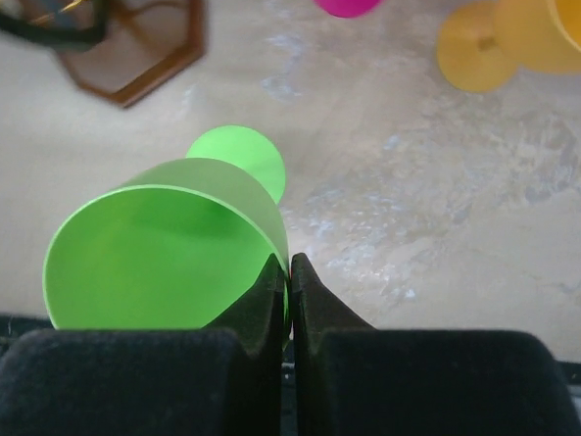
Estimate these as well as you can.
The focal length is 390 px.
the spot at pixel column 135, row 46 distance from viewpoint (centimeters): 32.3
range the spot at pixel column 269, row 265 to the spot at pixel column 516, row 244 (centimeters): 32.5
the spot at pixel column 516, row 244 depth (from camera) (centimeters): 36.5
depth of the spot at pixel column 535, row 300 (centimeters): 37.7
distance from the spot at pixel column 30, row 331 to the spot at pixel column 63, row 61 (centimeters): 28.1
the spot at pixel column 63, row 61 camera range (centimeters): 32.8
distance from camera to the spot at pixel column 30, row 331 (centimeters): 40.8
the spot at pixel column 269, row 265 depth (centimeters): 13.0
